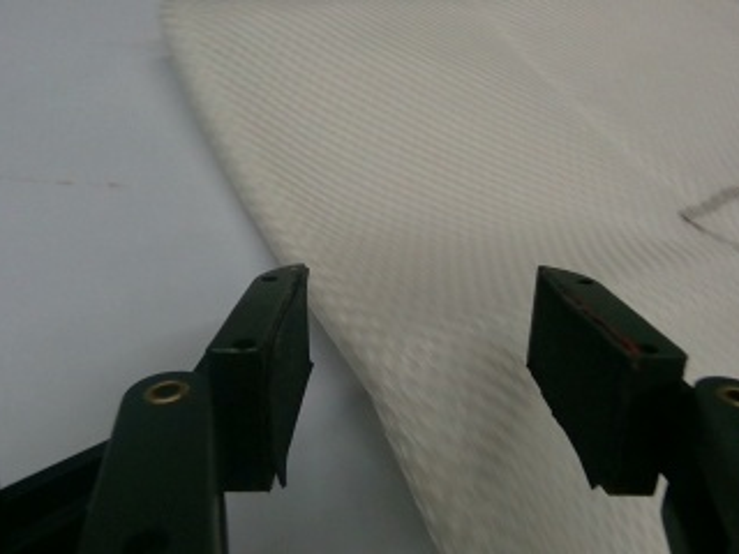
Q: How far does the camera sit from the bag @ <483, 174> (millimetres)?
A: 179mm
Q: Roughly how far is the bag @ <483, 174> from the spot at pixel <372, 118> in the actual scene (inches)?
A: 1.8in
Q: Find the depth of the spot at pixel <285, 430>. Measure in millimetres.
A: 81mm
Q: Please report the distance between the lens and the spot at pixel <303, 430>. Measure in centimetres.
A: 12.6cm
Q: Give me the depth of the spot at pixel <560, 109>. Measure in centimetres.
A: 20.8cm
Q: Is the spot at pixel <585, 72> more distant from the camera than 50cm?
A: no
